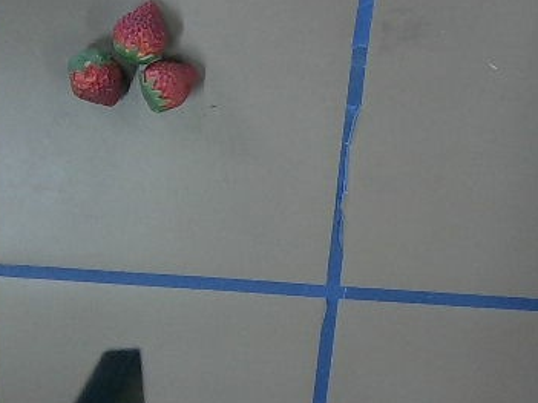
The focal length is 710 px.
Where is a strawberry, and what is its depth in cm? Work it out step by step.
Pixel: (140, 36)
Opposite edges: (116, 53), (164, 22)
Apparent size = √((164 - 116)² + (53 - 22)²) = 57 px
Physical size ≈ 3.4 cm
Distance from the camera = focal length · physical size / apparent size = 710 · 3.4 / 57 = 42.4 cm
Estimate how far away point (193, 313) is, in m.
0.51
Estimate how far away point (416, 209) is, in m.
0.49
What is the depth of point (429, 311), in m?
0.51
